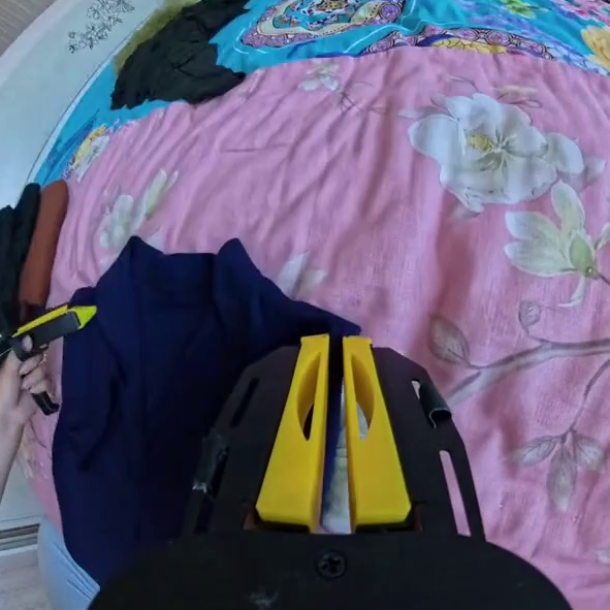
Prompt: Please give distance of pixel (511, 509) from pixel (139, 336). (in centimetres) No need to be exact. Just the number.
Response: 33

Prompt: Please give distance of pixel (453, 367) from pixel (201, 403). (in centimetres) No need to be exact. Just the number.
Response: 19

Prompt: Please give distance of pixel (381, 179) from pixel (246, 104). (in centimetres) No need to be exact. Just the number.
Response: 21

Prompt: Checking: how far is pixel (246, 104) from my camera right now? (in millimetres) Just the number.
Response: 292

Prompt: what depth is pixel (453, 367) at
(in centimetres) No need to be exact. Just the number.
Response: 15

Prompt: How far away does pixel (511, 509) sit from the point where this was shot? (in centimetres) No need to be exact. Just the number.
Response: 12

